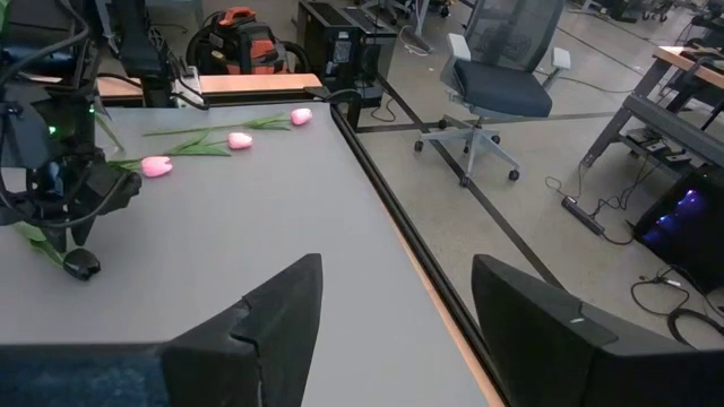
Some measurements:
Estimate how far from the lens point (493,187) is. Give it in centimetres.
It's about 219.6 centimetres away.
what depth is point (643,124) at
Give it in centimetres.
The depth is 246.8 centimetres.
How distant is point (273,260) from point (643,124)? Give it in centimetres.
Roughly 286.5 centimetres.
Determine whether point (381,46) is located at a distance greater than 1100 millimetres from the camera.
yep
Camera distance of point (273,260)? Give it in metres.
Roughly 0.555 metres from the viewpoint.
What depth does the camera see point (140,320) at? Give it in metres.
It's about 0.455 metres away.
